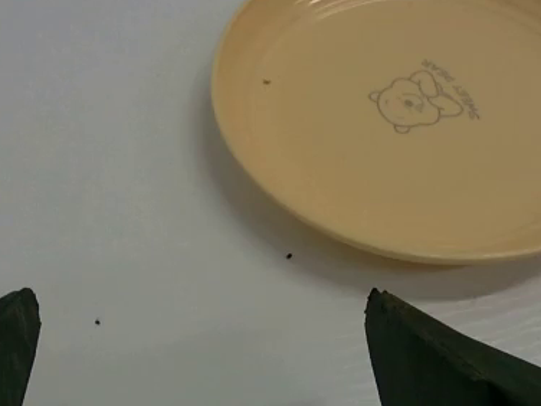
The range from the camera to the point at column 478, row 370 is 9 cm.
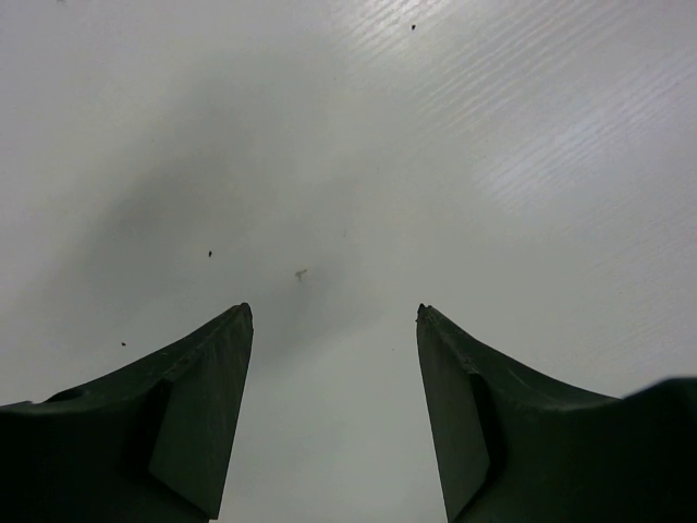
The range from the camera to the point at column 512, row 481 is 6 cm.
